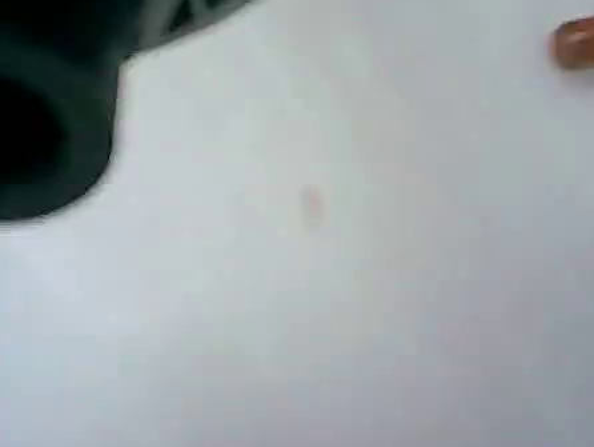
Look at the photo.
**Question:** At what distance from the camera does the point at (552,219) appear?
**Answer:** 21.6 centimetres.

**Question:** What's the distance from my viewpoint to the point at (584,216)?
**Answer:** 21.5 centimetres.

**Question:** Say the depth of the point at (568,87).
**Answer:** 20.2 centimetres.

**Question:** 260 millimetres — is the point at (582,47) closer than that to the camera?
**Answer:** Yep.

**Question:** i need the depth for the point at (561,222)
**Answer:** 21.6 centimetres.

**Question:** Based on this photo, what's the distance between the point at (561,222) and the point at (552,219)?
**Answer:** 0.3 centimetres.

